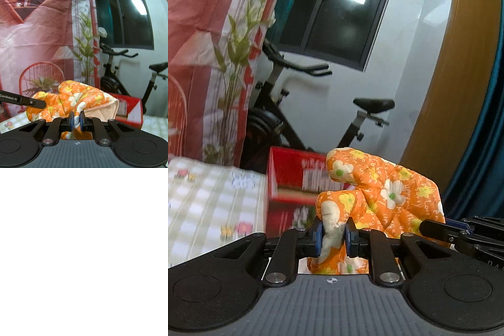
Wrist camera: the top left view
nearer to lens (the pink printed backdrop located at column 29, row 45 / the spot at pixel column 95, row 71): the pink printed backdrop located at column 29, row 45
depth to the spot at pixel column 102, row 10: 1529 mm
viewer distance to the spot at pixel column 138, row 45: 1205 mm
closer to camera (the spot at pixel column 51, row 72 vs the spot at pixel column 104, row 17): the spot at pixel column 51, row 72
depth to the spot at pixel column 19, row 132: 54 mm
camera range to the spot at pixel column 85, row 66: 1014 mm
